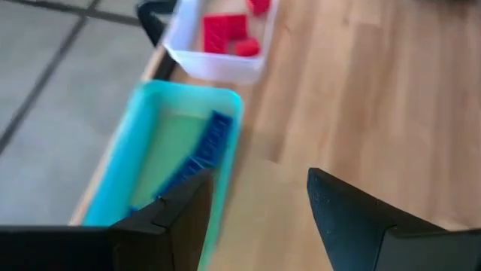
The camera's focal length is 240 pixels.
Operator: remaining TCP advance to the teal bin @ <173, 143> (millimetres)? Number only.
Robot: 202
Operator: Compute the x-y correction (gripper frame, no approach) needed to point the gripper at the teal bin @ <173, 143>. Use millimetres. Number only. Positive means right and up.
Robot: [-102, -61]
